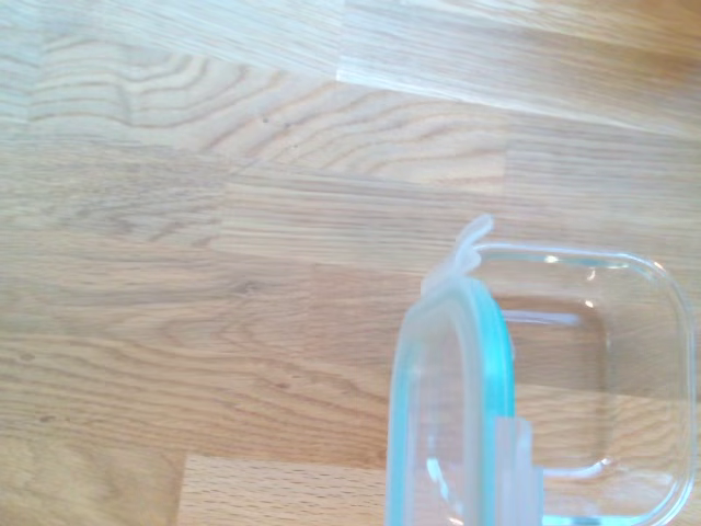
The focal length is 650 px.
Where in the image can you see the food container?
(593,366)

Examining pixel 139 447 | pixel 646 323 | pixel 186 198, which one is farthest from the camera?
pixel 646 323

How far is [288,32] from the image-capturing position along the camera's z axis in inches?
14.11

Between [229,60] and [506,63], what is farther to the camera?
[506,63]

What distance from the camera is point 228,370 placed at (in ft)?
1.074

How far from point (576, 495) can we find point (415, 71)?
9.61 inches

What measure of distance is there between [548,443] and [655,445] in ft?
0.202

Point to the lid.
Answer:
[450, 407]

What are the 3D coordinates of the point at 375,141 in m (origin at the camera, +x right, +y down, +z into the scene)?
(0.008, -0.069, 0.358)

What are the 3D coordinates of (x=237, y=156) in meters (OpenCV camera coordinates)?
(-0.064, -0.058, 0.344)

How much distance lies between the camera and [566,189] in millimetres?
372

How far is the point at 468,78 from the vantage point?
37.2 centimetres

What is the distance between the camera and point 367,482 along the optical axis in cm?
33.1

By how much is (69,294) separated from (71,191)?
51 mm

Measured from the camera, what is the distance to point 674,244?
1.240 feet

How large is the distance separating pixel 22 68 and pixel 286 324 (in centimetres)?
18.4

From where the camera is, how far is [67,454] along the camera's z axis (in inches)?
12.22

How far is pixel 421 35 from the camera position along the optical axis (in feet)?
1.218

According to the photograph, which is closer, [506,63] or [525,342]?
[525,342]
